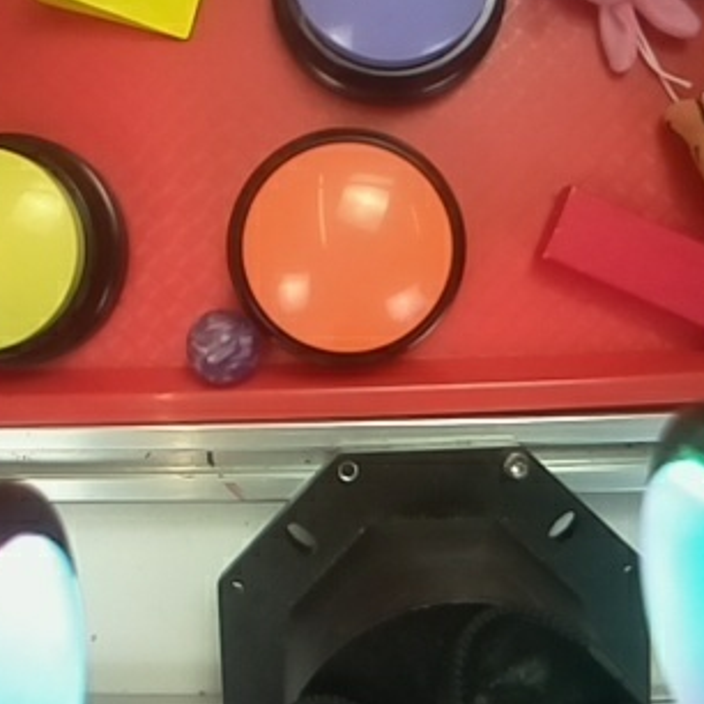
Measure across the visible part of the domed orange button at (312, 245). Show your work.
Physical span ~ 8.2 cm
Endpoints: (228, 245), (463, 245)
Span in the image = 463 - 228 = 235 px
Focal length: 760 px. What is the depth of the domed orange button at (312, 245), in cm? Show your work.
Depth = focal length * physical span / span in the image = 760 * 8.2 / 235 = 26.5 cm
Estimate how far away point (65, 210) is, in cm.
25.7
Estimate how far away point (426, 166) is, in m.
0.269
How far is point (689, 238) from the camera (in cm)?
27.9
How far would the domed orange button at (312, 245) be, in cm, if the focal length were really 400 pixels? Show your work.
Depth = focal length * physical span / span in the image = 400 * 8.2 / 235 = 14.0 cm
